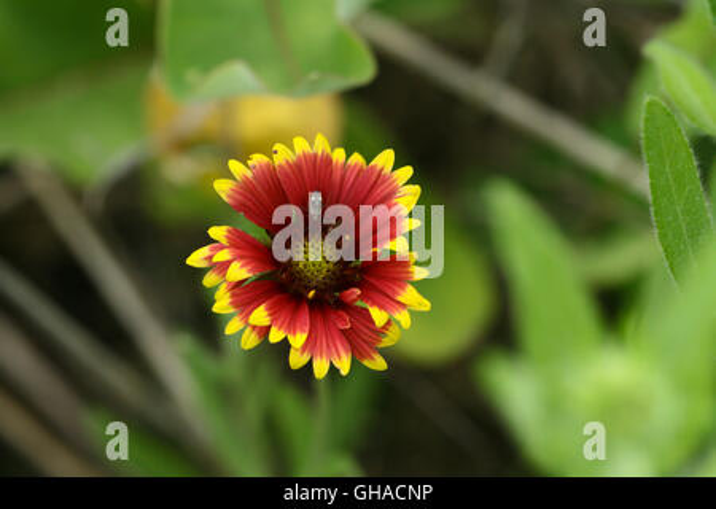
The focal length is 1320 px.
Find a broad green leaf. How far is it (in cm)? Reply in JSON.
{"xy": [541, 282], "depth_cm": 36.4}
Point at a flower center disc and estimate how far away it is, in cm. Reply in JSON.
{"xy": [317, 269], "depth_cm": 32.2}
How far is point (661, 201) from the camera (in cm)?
30.1
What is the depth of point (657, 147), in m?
0.304
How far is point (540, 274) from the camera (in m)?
0.369
